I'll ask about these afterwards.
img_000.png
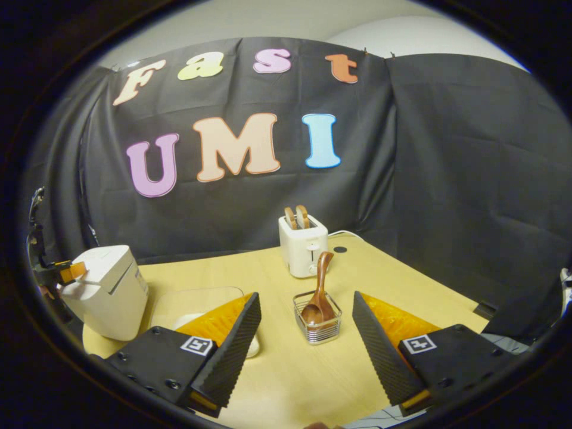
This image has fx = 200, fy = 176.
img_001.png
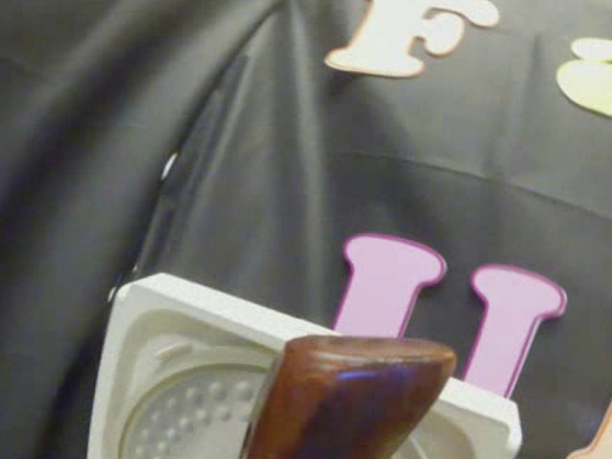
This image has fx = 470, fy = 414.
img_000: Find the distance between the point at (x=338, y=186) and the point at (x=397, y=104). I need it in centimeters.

32.9 cm

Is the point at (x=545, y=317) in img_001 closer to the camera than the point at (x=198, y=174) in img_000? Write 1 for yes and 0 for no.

1

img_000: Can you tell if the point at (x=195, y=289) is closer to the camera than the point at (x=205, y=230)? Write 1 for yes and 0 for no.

1

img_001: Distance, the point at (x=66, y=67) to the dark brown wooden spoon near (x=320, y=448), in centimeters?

61.3 cm

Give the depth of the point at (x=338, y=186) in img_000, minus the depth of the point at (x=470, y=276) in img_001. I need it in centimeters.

14.9 cm

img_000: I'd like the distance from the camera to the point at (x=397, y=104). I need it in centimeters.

36.9 cm

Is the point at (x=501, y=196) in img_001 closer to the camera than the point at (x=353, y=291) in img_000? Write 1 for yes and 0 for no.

0

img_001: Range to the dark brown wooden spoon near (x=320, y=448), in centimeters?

6.4 cm

